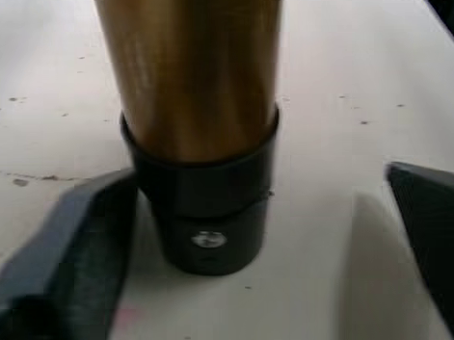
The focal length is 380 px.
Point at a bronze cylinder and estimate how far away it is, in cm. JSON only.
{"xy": [182, 43], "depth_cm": 5.8}
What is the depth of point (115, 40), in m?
0.062
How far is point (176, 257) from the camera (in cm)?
9.4
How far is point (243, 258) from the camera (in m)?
0.095
